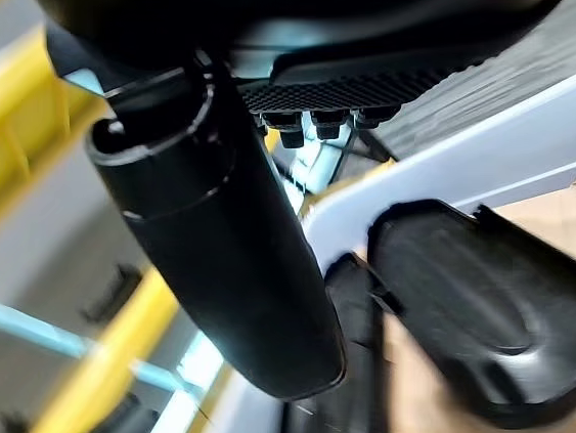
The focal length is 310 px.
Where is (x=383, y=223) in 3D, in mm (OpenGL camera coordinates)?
(129, -9, -412)

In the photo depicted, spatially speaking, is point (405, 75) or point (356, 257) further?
point (356, 257)

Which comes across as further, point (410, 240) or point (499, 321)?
point (410, 240)

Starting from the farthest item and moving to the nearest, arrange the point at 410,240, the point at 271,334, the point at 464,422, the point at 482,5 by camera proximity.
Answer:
the point at 410,240, the point at 464,422, the point at 271,334, the point at 482,5

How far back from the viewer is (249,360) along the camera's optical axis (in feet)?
0.24

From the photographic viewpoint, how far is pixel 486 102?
1.05m

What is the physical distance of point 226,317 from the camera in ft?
0.22

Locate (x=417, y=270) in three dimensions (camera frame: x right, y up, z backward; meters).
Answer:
(0.150, -0.062, -0.347)

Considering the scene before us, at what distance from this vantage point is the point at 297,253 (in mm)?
68

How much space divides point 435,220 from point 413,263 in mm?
59

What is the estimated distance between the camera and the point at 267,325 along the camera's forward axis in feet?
0.22

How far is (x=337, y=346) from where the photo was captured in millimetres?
80

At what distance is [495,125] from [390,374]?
27.3 centimetres

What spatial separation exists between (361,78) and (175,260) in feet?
0.17

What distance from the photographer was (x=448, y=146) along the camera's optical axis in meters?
0.33

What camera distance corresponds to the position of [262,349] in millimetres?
71

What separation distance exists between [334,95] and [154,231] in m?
0.05

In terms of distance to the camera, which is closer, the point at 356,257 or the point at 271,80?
the point at 271,80

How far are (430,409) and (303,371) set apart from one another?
0.27 meters

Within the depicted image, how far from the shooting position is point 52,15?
4.7cm

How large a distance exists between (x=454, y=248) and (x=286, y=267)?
0.32 metres

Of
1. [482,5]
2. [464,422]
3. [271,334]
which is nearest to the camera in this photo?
[482,5]

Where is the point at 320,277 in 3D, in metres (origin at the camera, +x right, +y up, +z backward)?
(0.008, -0.015, -0.076)
